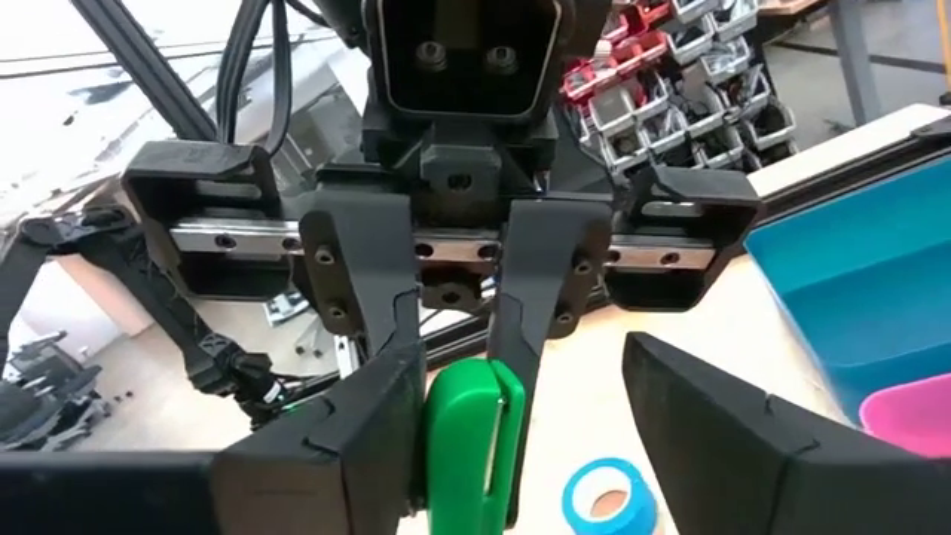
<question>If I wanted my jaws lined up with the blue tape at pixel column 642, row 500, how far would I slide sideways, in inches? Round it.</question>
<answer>Just about 4in to the right.</answer>
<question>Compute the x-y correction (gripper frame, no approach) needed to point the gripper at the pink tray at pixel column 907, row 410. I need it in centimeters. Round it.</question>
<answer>You'd move 22cm to the right and 10cm down.</answer>
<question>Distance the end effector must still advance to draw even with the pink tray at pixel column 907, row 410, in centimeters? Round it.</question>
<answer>About 12cm along the axis.</answer>
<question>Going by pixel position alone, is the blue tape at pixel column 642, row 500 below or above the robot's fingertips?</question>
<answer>The blue tape at pixel column 642, row 500 appears below the robot's fingertips in the picture.</answer>
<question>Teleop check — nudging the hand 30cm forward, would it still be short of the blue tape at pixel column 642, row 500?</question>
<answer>Nope.</answer>
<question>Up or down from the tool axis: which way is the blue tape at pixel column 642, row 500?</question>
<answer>Move down.</answer>
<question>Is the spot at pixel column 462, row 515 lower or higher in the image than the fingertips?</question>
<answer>In the image, the spot at pixel column 462, row 515 appears lower than the fingertips.</answer>
